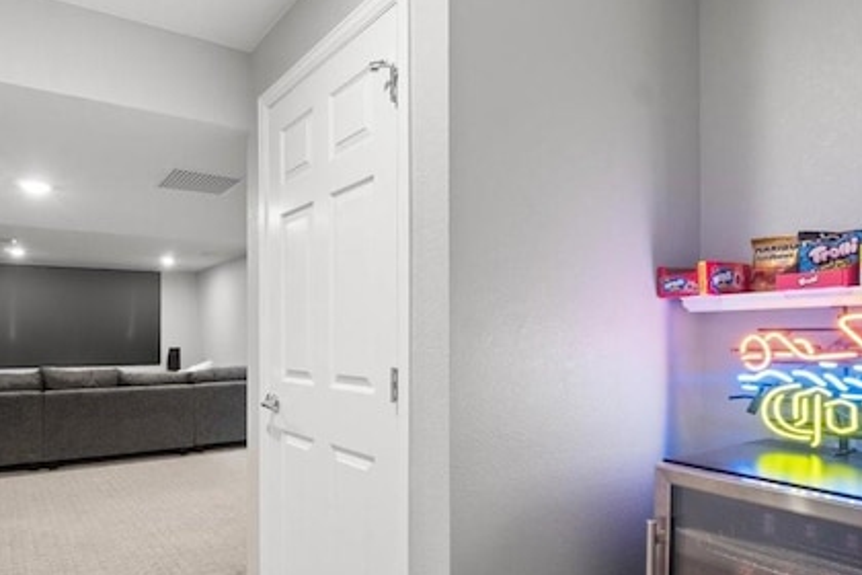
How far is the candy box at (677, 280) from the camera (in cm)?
181.3
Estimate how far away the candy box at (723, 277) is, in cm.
173.9
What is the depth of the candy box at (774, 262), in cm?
171.4
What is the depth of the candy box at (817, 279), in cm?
155.7
